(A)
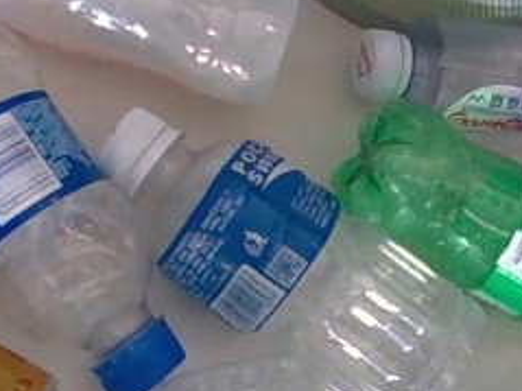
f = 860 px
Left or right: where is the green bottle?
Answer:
Right
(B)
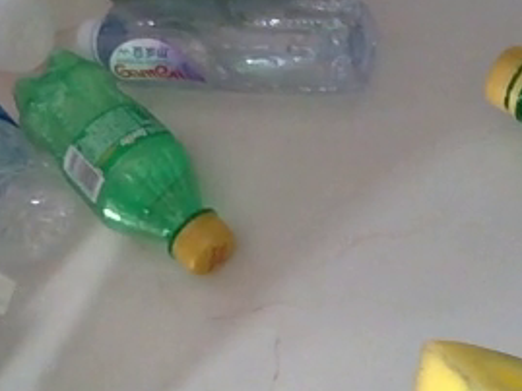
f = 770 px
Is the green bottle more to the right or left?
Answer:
Left
